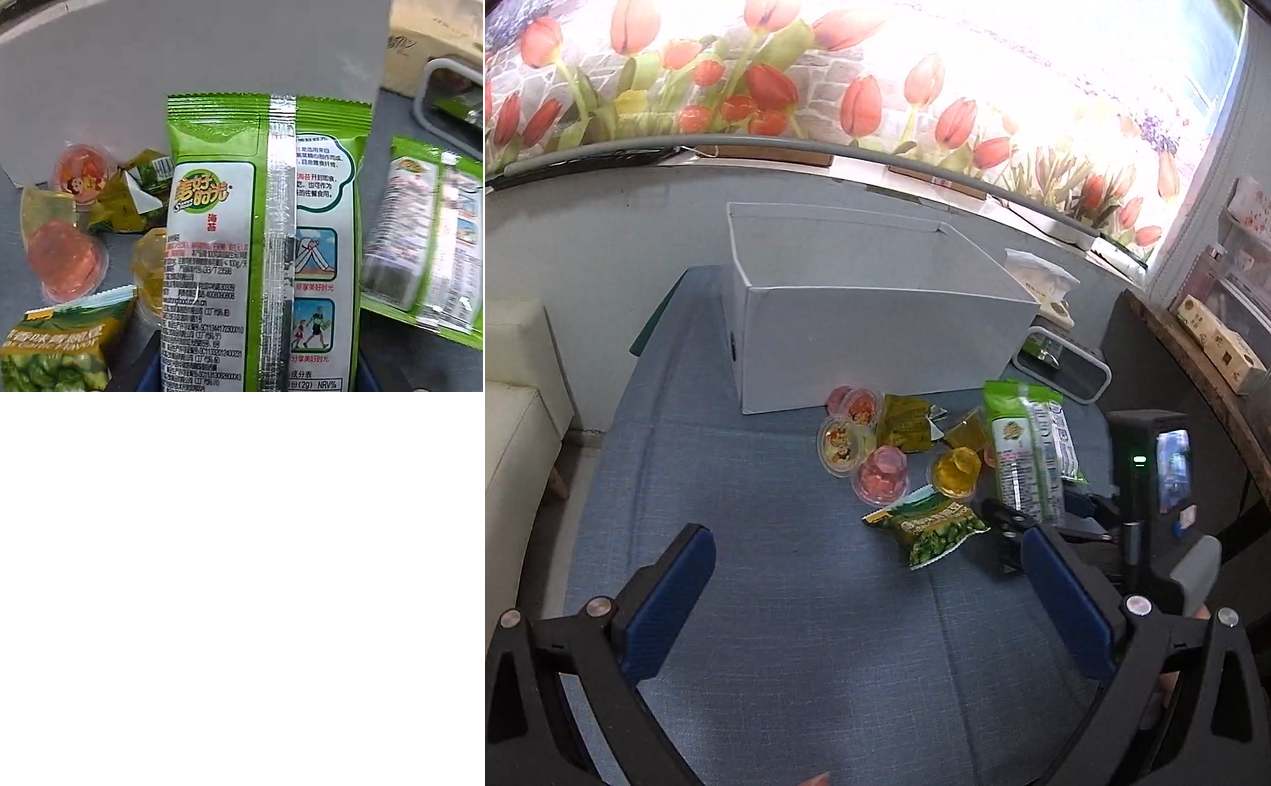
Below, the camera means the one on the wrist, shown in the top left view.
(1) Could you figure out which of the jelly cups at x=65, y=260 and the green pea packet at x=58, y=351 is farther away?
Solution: jelly cups
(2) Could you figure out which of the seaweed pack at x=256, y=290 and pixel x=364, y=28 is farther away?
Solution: pixel x=364, y=28
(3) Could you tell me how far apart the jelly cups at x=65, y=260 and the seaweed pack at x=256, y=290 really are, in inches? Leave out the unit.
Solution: 4.2
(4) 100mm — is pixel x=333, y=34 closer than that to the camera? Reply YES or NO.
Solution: NO
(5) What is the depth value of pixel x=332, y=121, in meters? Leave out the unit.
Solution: 0.110
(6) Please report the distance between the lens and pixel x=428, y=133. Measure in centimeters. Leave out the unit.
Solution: 22.9
